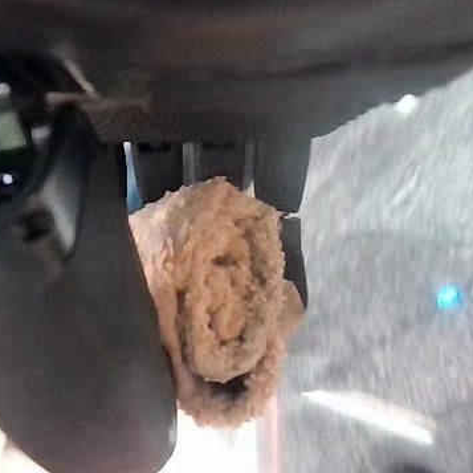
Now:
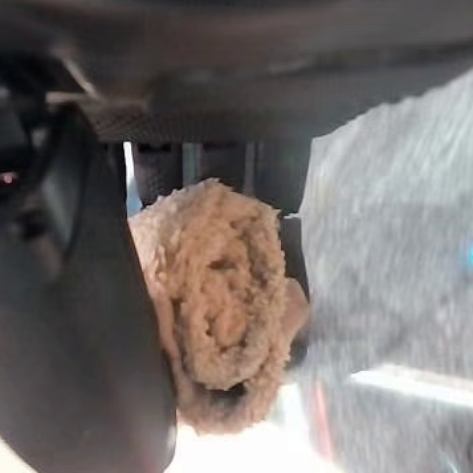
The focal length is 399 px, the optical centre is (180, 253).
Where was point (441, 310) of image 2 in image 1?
[379, 351]
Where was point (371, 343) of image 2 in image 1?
[315, 371]
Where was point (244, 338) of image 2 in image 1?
moved
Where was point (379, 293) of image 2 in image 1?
[327, 327]
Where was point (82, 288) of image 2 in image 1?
on the gripper
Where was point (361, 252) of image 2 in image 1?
[317, 285]
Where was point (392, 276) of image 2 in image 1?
[341, 311]
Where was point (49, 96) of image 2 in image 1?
on the gripper
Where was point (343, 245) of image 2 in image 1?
hidden
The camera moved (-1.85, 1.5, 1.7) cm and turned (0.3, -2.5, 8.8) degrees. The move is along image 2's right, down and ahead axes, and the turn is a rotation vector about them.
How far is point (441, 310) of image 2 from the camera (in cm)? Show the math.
In image 1: (379, 351)
Lens distortion: small
With the camera's turn undone = (379, 351) rotated by (-0.3, 2.5, -8.8) degrees = (415, 322)
Shift in x = 415 - 441 = -26 px
Pixels from centre = 415 - 180 = 235 px
Depth = (focal length × move right - pixels from centre × move ahead) / shift = (399 × (-1.85) - 235 × 1.7) / (-26) = (-738.15 - 399.5) / (-26) = -1137.65 / (-26) = 43.8 cm
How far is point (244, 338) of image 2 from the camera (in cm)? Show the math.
In image 1: it moved, so can't triangulate
Depth ≈ 8.1 cm
